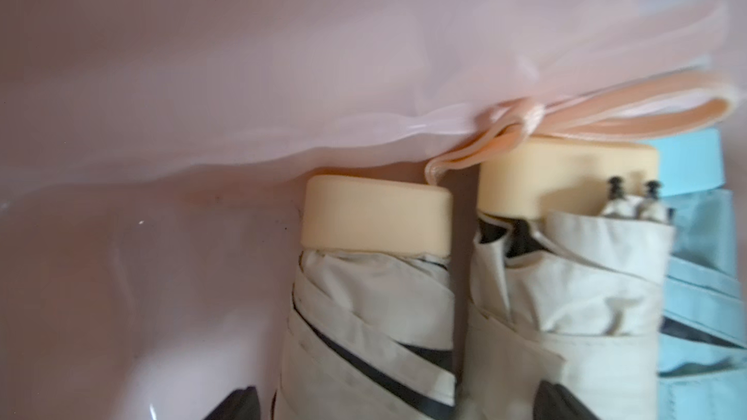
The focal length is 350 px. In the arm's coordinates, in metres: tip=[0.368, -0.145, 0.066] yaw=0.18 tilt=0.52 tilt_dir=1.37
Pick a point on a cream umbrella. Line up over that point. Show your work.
Cream umbrella: pixel (373, 330)
Going straight down, the gripper lands at: (391, 384)
Gap right in the image ≈ -0.006 m
Gap up in the image ≈ 0.014 m
Image right, in the arm's axes = (cos(yaw), sin(yaw)) = (cos(0.18), sin(0.18)) = (0.984, 0.179)
Image up, in the arm's axes = (-sin(yaw), cos(yaw)) = (-0.179, 0.984)
Move = gap right × image right + gap up × image up = -0.006 × (0.984, 0.179) + 0.014 × (-0.179, 0.984) = (-0.008, 0.013) m
Goal = tip + move = (0.368, -0.145) + (-0.008, 0.013) = (0.360, -0.132) m
Length of the move = √((-0.008)² + 0.013²) = 0.015 m
Lined up before the move (within 0.02 m)? 0.015 < 0.02, so yes
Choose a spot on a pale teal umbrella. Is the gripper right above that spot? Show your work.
Pale teal umbrella: pixel (700, 341)
Going straight down, the gripper lands at: (391, 384)
Gap right in the image ≈ 0.117 m
Gap up in the image ≈ 0.002 m
Image right, in the arm's axes = (cos(yaw), sin(yaw)) = (cos(0.18), sin(0.18)) = (0.984, 0.179)
Image up, in the arm's axes = (-sin(yaw), cos(yaw)) = (-0.179, 0.984)
Move = gap right × image right + gap up × image up = 0.117 × (0.984, 0.179) + 0.002 × (-0.179, 0.984) = (0.115, 0.023) m
Goal = tip + move = (0.368, -0.145) + (0.115, 0.023) = (0.483, -0.122) m
Length of the move = √(0.115² + 0.023²) = 0.117 m
Lined up (within 0.02 m)? 0.117 ≥ 0.02, so no
